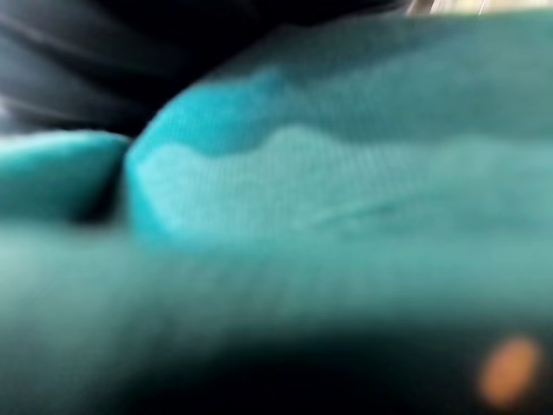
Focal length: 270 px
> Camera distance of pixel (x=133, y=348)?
about 2.6 inches
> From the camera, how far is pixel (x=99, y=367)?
about 2.5 inches
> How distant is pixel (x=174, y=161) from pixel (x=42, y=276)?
about 1.9 inches
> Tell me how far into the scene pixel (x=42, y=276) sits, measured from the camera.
about 2.8 inches
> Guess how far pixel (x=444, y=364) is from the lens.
about 2.6 inches
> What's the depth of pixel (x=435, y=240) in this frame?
about 3.4 inches
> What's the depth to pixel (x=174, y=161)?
about 2.4 inches
